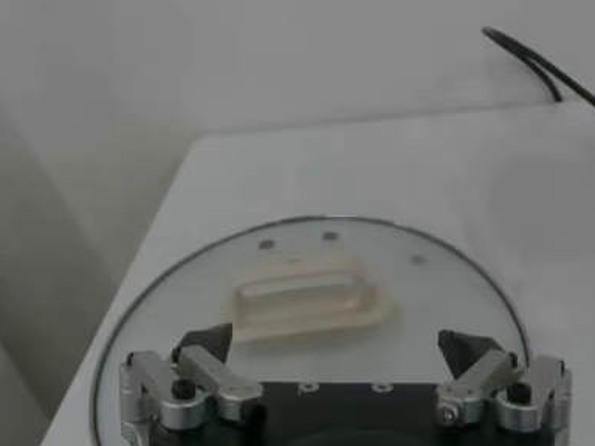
Guess how far the spot at pixel [509, 20] is from the lens. [metres] -> 0.560 m
depth of the spot at pixel [290, 137]
[metres] -> 0.617 m
Is the distance from the camera to the spot at pixel [296, 231] greater than the distance to the spot at pixel [158, 6]? -> no
I need the actual distance from the spot at pixel [59, 121] to the spot at pixel [290, 137], not the on-screen one. [metres] -> 0.298 m
I need to know: is the spot at pixel [324, 211] over 0.3 m from the camera? -> yes
What depth would a depth sensor at the camera report for the spot at pixel [59, 121], in metres? -> 0.652 m
Are the camera and the spot at pixel [442, 239] separated by more than 0.6 m? -> no
